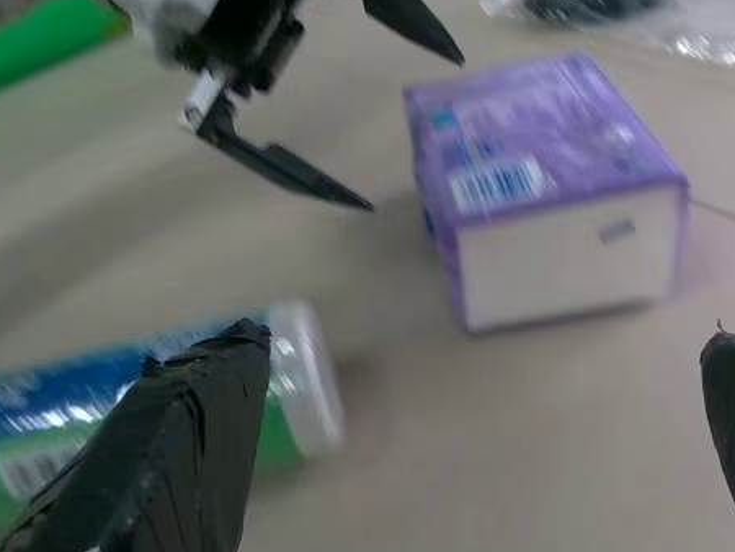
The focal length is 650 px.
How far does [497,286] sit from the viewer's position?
256 millimetres

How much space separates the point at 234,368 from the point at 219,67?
0.21 meters

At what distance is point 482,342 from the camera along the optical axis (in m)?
0.26

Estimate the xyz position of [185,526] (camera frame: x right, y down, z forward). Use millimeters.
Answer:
(-19, 26, 68)

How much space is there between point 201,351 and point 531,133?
21.2 centimetres

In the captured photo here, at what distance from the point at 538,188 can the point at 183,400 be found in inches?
7.60

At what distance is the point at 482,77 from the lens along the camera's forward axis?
310 millimetres

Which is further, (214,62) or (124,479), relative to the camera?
(214,62)

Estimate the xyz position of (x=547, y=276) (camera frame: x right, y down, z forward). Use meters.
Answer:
(0.073, 0.000, 0.255)

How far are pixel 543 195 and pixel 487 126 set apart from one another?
0.06m

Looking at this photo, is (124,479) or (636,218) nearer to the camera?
(124,479)

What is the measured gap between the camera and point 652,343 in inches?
9.56

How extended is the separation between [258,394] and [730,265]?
9.51 inches

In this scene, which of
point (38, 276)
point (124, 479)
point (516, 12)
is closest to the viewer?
point (124, 479)

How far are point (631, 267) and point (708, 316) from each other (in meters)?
0.04

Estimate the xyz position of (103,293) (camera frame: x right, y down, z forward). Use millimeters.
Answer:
(-135, 9, 341)

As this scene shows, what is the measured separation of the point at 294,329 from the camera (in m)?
0.23

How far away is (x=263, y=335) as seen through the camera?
100mm

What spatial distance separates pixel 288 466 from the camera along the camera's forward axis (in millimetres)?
235

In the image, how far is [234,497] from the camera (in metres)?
0.08

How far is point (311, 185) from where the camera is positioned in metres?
0.29

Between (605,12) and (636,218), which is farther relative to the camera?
(605,12)

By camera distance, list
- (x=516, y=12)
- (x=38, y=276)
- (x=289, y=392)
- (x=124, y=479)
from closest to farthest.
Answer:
(x=124, y=479), (x=289, y=392), (x=38, y=276), (x=516, y=12)
